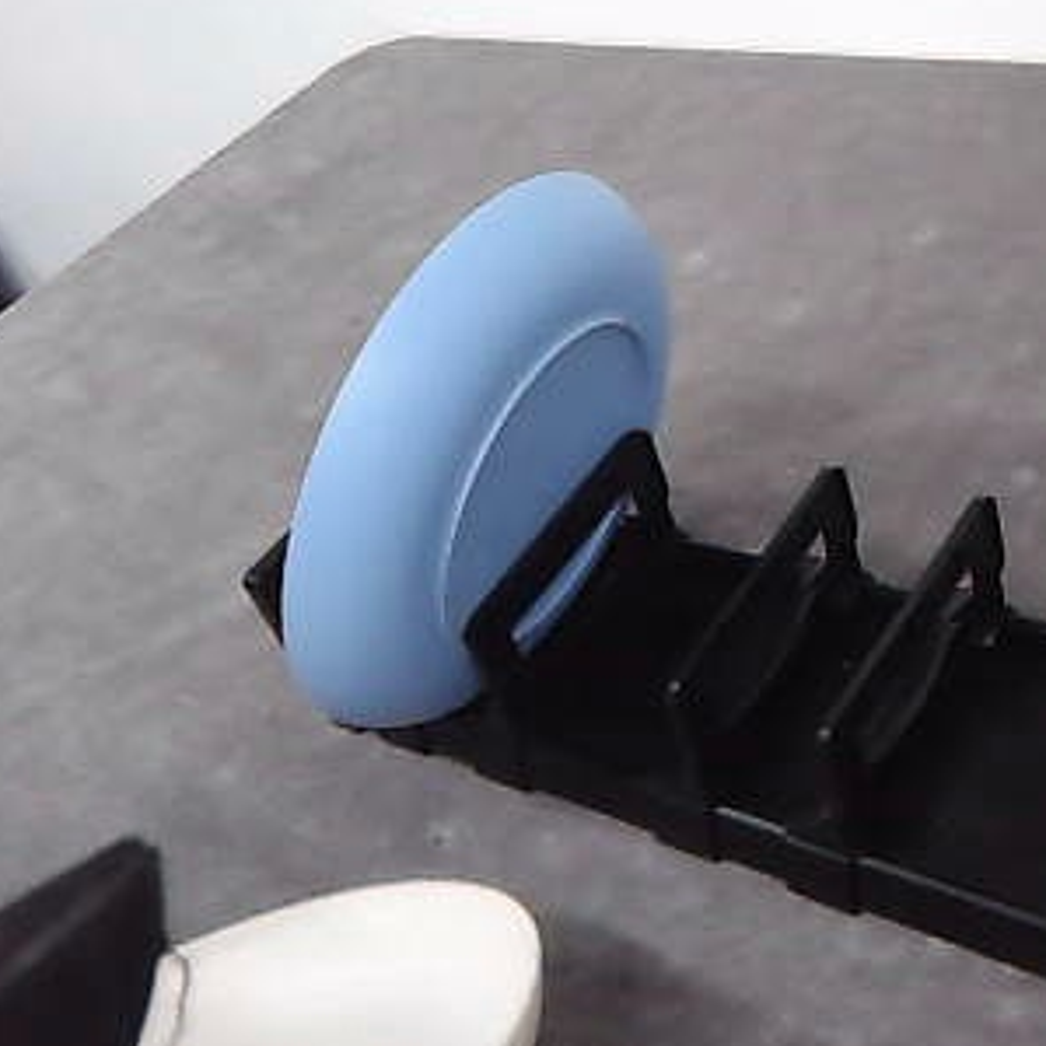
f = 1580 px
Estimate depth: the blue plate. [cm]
about 46.9 centimeters
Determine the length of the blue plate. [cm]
about 18.4 centimeters
